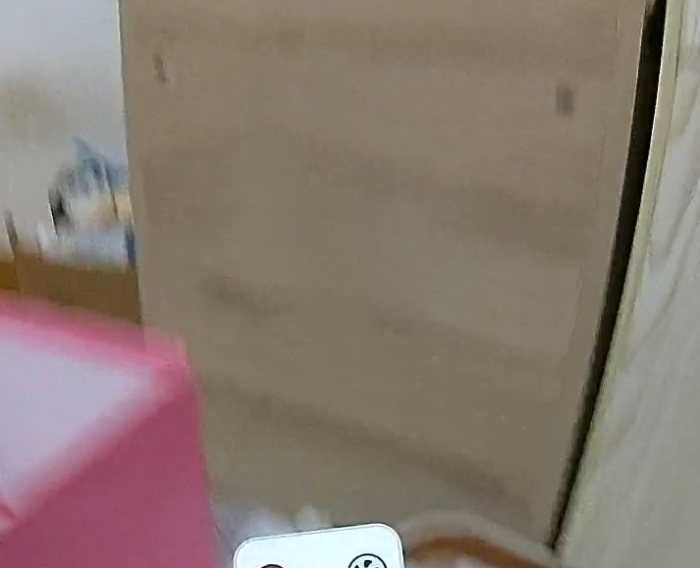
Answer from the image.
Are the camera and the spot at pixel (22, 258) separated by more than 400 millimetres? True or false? True.
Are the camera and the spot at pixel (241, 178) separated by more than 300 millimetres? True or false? True.
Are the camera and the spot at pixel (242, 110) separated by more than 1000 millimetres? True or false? False.
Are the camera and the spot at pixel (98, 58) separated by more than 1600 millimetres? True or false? False.
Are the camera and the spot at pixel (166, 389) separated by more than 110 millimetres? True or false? True.
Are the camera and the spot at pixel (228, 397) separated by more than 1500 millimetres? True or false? False.
